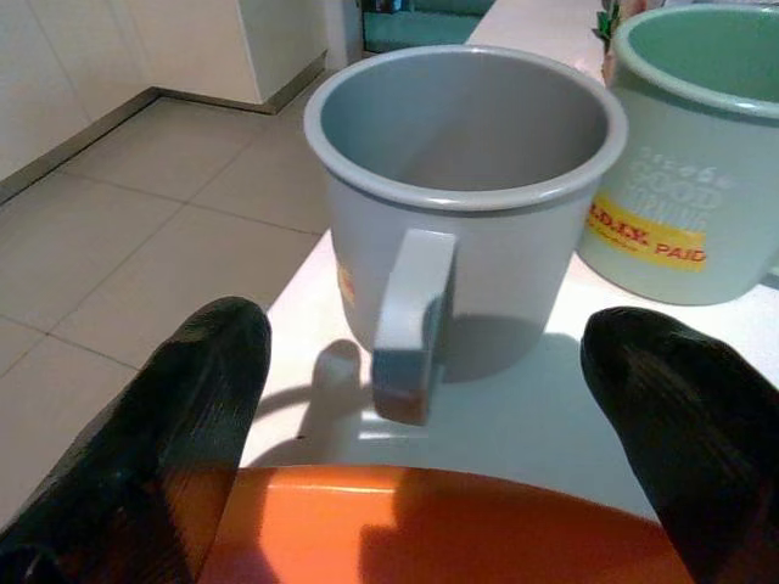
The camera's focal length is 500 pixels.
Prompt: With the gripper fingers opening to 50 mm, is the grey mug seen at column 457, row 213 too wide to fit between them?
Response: Yes.

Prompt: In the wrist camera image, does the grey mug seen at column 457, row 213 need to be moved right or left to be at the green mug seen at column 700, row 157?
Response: Right.

